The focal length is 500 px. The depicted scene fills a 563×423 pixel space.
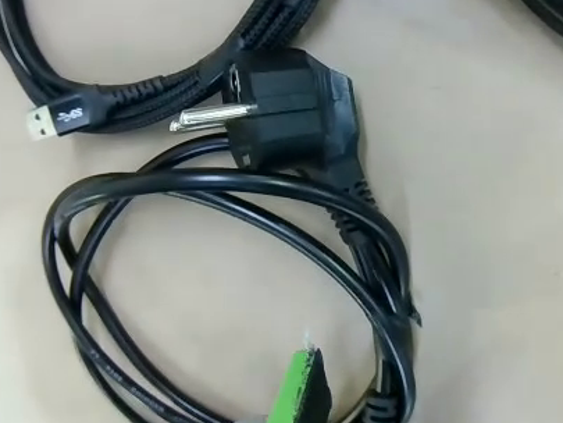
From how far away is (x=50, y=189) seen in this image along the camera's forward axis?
0.213 metres

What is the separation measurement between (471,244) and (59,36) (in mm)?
182

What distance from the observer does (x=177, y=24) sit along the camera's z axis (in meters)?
0.173

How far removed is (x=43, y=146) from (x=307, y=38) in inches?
5.02

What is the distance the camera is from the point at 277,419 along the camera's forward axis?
10.8cm

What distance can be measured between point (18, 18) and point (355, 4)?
14.3 centimetres

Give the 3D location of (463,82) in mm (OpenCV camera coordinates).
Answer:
(58, -41, 150)

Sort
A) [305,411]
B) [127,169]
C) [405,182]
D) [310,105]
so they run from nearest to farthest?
[305,411], [310,105], [405,182], [127,169]

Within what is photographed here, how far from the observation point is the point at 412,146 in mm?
161

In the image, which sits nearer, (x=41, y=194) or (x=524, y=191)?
(x=524, y=191)

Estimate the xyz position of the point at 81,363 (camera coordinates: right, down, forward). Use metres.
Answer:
(-0.105, 0.078, 0.240)

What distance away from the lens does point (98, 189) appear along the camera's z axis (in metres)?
0.168

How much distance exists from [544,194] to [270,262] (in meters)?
0.102

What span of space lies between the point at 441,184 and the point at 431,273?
3.3 centimetres

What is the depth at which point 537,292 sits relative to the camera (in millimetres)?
162

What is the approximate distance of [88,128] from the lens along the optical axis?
0.578 ft

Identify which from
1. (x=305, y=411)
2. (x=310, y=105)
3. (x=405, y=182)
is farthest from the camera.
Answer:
(x=405, y=182)

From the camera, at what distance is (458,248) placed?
16.6 centimetres

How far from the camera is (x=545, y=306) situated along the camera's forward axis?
6.39 inches

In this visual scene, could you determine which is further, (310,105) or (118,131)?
(118,131)

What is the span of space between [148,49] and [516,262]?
0.508 feet

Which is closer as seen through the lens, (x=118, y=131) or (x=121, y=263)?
(x=118, y=131)

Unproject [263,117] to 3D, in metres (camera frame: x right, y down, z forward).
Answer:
(-0.005, -0.026, 0.136)
